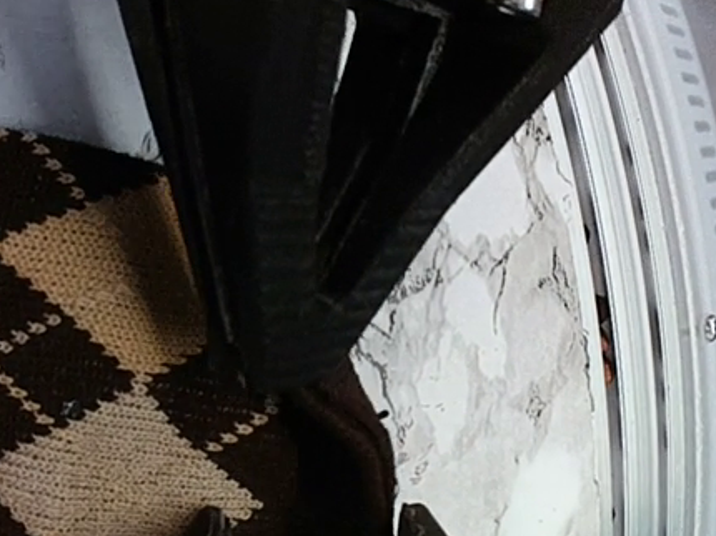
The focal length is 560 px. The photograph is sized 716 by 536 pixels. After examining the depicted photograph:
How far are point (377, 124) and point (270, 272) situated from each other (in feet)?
0.101

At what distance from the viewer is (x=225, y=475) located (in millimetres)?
95

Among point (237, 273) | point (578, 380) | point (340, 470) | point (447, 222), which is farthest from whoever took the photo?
point (578, 380)

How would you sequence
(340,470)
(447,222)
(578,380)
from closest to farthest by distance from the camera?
(340,470) → (447,222) → (578,380)

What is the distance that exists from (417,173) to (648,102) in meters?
0.152

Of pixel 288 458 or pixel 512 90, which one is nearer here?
pixel 512 90

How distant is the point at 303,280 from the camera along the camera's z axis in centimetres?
6.7

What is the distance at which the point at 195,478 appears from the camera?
9.2cm

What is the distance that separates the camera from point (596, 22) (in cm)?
6.9

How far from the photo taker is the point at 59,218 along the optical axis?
8.3cm

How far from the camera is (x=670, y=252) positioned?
0.180 metres

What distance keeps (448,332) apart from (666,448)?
11.5 cm

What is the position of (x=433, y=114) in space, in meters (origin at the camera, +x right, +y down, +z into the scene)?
(0.011, -0.021, 0.076)

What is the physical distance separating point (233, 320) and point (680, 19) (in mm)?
241

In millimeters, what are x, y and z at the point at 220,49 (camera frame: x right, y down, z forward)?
(-12, -20, 47)

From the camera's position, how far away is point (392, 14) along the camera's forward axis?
75 mm

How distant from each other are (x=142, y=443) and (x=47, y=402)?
0.018 m

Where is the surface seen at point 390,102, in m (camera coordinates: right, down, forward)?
(0.005, -0.024, 0.080)

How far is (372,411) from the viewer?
10.2cm

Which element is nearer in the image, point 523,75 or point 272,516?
point 523,75

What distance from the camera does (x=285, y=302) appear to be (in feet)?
0.222

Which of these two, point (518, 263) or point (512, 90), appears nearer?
point (512, 90)

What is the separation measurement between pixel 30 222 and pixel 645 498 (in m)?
0.199
